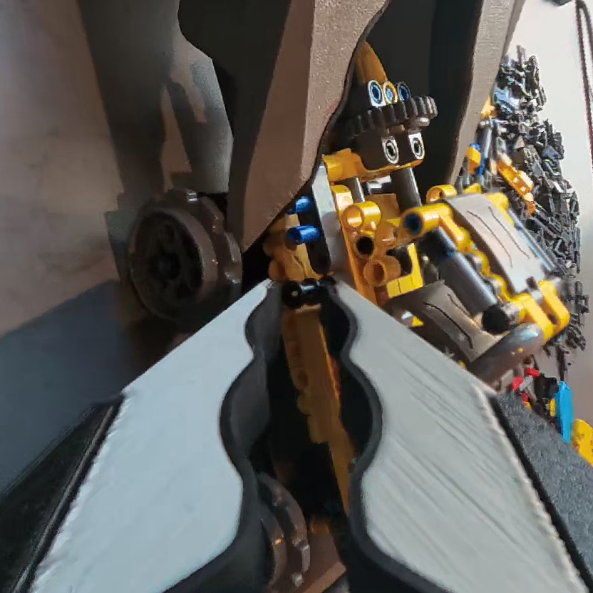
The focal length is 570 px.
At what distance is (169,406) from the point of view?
0.093m

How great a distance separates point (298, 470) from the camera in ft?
0.539

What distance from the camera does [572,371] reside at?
17.85 inches

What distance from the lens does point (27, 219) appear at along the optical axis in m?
0.153

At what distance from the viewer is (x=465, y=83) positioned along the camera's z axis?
0.187 meters

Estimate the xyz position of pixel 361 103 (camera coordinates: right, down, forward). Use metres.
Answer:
(0.019, -0.053, 0.168)

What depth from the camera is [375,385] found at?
98mm

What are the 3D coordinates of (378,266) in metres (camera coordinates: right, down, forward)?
(0.022, -0.007, 0.153)

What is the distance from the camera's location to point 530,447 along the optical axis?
0.084 m

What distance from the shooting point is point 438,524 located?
7.1 cm

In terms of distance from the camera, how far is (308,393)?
152 mm
